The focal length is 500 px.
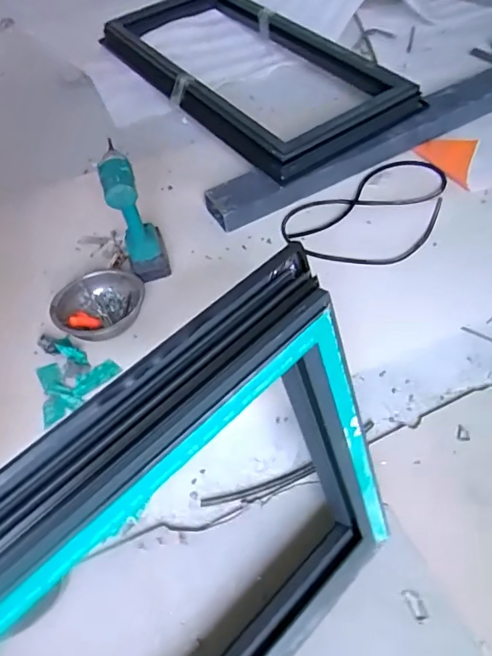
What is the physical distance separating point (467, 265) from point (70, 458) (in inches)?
36.59

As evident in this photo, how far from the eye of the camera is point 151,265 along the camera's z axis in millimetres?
1041

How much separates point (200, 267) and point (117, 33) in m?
0.98

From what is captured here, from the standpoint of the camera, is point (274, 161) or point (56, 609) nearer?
point (56, 609)

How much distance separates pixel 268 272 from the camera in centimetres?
46.2

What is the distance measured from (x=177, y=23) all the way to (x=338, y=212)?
1041 millimetres

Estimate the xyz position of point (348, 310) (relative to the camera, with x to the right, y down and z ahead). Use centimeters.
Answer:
(20.3, -3.5, 100.6)

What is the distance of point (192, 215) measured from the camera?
1.21 meters

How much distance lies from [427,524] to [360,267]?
1.710 feet

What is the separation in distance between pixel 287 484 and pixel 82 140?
119.6 cm

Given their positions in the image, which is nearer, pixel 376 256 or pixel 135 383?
pixel 135 383

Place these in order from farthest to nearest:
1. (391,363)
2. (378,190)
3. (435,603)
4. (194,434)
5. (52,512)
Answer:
(378,190) > (391,363) > (435,603) > (194,434) > (52,512)

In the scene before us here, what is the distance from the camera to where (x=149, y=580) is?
724 millimetres

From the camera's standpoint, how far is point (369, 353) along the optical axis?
0.94 metres

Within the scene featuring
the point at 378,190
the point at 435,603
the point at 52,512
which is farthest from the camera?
the point at 378,190

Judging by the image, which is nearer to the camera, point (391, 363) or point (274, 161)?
point (391, 363)

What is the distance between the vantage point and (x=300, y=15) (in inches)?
70.24

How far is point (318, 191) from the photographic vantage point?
46.10 inches

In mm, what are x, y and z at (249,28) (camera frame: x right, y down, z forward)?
(12, -953, 1610)

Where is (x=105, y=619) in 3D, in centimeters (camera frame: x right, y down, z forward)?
(-19.3, 39.9, 69.2)

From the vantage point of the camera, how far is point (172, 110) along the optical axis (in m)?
1.45

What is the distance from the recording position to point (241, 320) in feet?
1.44

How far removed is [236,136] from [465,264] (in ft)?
2.03
